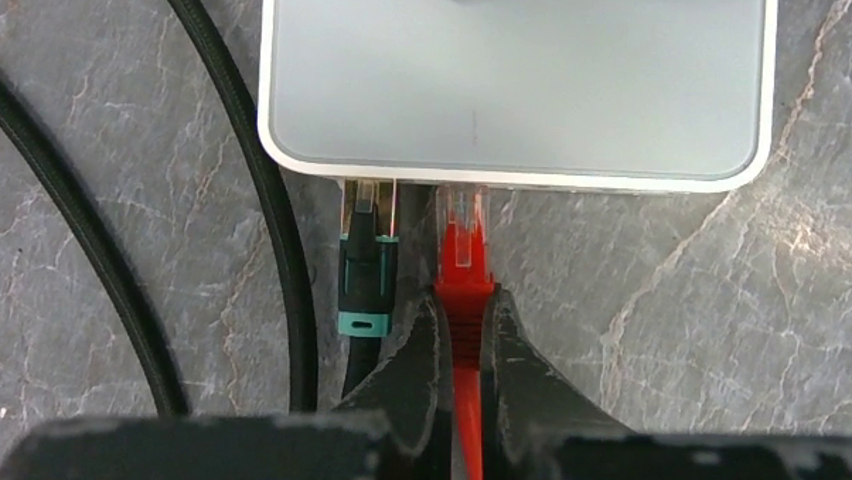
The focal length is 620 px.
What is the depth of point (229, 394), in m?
0.158
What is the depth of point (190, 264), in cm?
15.5
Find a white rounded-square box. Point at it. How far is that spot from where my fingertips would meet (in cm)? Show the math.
Where the fingertips would meet: at (471, 306), depth ≈ 14.9 cm
White rounded-square box: at (522, 58), depth ≈ 12.1 cm
Forward = object depth - fingertip depth = 12.1 - 14.9 = -2.8 cm
Right of the fingertips ≈ 1.1 cm
Down from the fingertips ≈ -5.2 cm
Straight-line distance = sqrt(forward^2 + right^2 + down^2) = sqrt((-2.8)^2 + 1.1^2 + (-5.2)^2) = 6.0 cm
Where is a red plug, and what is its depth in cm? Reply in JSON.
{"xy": [464, 244], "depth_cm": 13.5}
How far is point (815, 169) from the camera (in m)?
0.147
